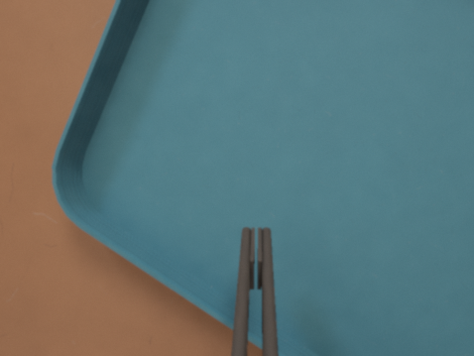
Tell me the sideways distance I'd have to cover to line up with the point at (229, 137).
Left: 1.3 cm.
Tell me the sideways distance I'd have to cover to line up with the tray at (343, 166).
Right: 3.7 cm.
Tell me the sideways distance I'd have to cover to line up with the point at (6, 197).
Left: 14.3 cm.
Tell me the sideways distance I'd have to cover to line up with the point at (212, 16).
Left: 2.0 cm.
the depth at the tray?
14.0 cm.
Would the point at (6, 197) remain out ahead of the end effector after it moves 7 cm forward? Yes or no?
No.
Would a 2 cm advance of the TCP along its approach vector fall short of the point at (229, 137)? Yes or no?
Yes.
